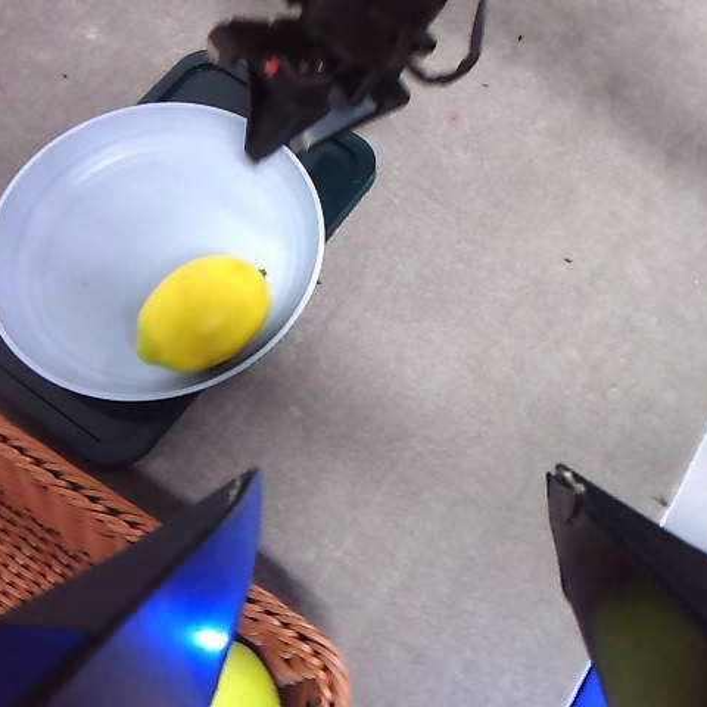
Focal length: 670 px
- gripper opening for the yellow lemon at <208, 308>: 0.068 m
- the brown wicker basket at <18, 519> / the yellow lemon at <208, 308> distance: 0.156 m
